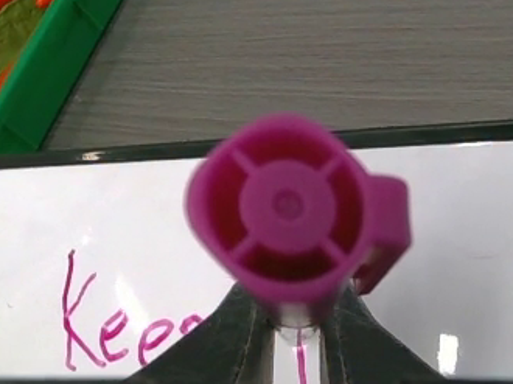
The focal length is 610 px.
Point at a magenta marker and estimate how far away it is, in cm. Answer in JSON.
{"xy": [283, 205], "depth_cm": 5.8}
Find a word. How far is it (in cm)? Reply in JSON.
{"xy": [159, 330], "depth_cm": 22.2}
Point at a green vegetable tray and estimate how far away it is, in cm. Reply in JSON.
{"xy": [17, 123], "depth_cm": 47.3}
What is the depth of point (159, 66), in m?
0.50
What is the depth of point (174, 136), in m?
0.47
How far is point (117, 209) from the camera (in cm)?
22.0
